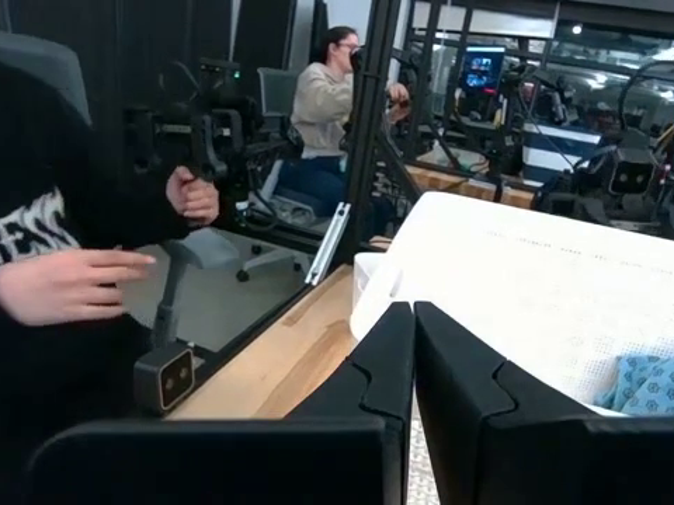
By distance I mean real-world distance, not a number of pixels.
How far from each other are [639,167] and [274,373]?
47.6cm

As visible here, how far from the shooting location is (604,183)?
0.535 meters

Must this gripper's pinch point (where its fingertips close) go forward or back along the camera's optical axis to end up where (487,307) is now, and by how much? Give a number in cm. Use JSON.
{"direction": "forward", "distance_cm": 31.6}

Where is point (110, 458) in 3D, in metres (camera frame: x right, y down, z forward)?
(-0.017, 0.015, 0.036)

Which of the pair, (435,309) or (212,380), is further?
(212,380)

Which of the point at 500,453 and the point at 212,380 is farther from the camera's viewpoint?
the point at 212,380

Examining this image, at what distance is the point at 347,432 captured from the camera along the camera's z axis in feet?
0.116

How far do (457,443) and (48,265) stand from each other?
48.6 centimetres

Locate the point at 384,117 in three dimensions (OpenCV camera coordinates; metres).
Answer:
(0.075, -0.211, 0.709)

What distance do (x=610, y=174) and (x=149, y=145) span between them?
0.646 meters

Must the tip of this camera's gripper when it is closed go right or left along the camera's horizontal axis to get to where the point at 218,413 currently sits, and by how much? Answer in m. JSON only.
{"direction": "left", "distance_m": 0.129}

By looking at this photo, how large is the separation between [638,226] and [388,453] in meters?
0.579

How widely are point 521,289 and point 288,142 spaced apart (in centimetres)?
66.1

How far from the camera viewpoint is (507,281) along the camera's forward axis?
1.360 feet

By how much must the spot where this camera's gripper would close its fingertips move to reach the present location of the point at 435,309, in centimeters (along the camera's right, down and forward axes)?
(0.1, -0.6, -0.9)

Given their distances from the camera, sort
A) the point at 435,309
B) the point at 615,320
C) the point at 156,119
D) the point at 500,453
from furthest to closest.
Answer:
1. the point at 156,119
2. the point at 615,320
3. the point at 435,309
4. the point at 500,453

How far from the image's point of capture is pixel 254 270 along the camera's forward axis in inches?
29.00

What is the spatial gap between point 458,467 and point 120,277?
48.4 cm

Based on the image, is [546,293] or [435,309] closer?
[435,309]

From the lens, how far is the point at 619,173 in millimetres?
506

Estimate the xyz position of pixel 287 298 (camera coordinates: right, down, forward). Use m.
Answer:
(-0.069, 0.065, 0.660)

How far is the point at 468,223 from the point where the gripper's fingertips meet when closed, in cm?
32.7

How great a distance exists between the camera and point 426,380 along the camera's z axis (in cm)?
8.9

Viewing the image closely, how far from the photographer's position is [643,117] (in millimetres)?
3272

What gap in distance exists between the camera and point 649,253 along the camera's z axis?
1.234ft

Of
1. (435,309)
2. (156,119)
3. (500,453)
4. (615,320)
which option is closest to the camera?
(500,453)

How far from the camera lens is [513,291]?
0.414 meters
